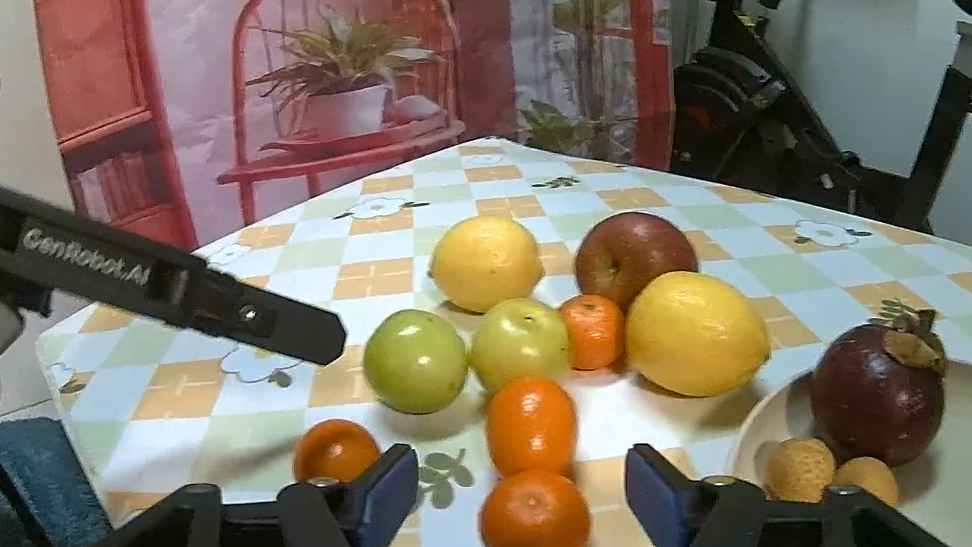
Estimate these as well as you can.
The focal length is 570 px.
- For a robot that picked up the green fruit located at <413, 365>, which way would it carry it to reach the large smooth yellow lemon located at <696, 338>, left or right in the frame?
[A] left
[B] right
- [B] right
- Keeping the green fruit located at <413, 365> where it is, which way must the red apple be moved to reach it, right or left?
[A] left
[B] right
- [A] left
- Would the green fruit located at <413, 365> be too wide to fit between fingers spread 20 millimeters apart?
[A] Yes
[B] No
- [A] Yes
